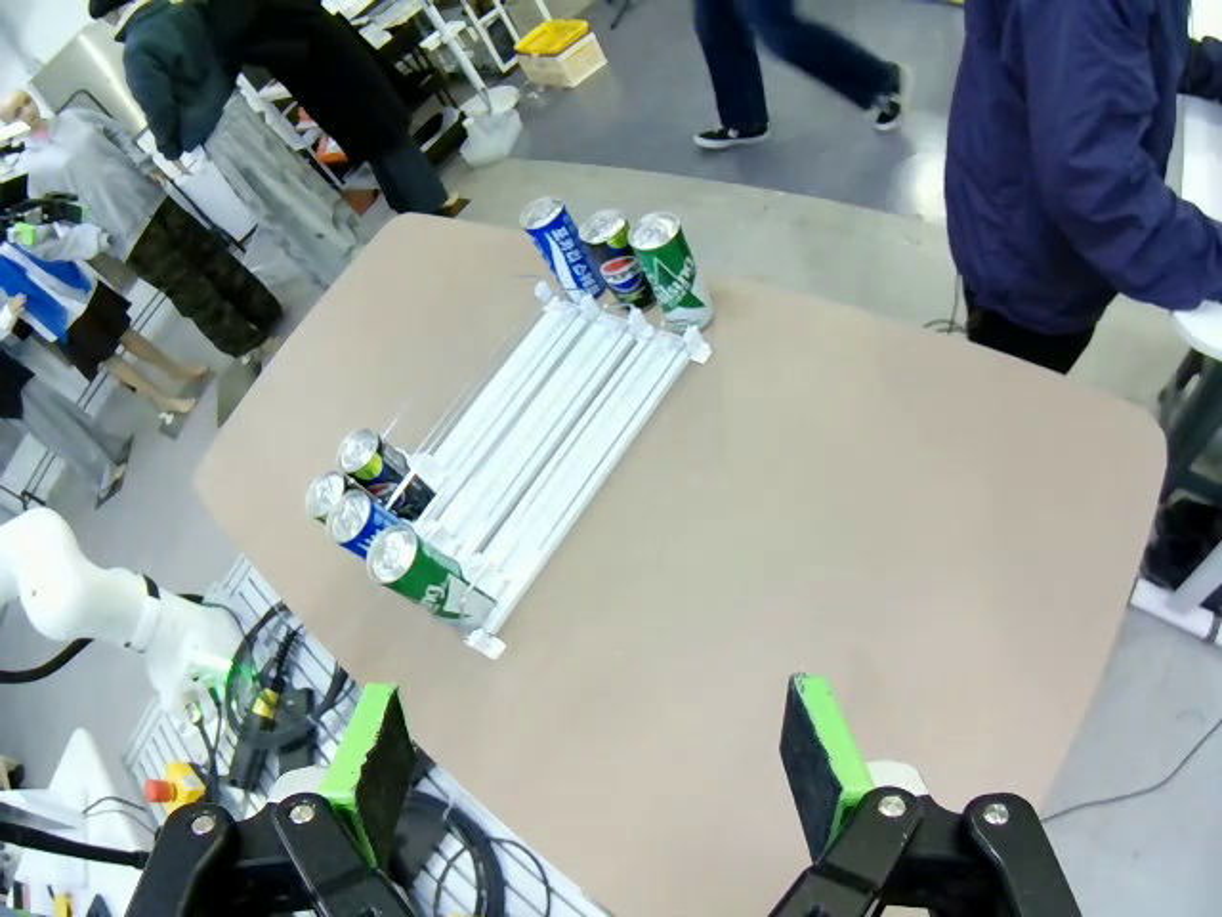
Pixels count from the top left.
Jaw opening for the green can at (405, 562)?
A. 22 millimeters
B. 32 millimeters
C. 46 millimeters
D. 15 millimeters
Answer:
C
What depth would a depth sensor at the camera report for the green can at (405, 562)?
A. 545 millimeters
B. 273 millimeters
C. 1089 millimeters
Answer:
A
